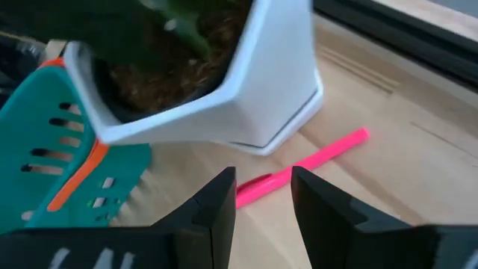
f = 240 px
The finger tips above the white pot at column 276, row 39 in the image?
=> No.
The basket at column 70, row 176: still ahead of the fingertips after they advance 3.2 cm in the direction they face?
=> Yes.
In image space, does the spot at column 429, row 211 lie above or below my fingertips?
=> Below.
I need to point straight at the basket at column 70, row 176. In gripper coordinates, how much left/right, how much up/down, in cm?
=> 15.3 cm to the left, then 4.7 cm down.
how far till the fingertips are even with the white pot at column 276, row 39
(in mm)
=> ~16 mm.
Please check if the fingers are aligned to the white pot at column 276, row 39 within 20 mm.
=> No.
